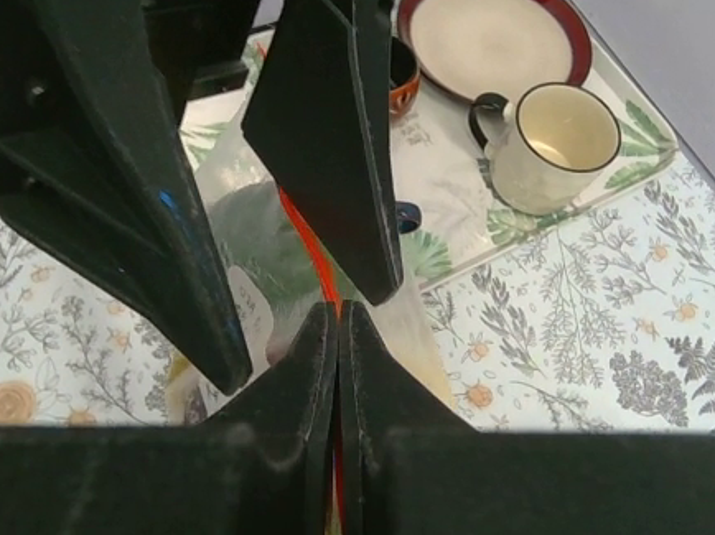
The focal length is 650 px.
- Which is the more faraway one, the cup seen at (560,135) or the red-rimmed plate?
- The red-rimmed plate
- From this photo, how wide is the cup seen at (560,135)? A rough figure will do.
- ~108 mm
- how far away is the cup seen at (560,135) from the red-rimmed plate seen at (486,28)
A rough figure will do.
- ~181 mm
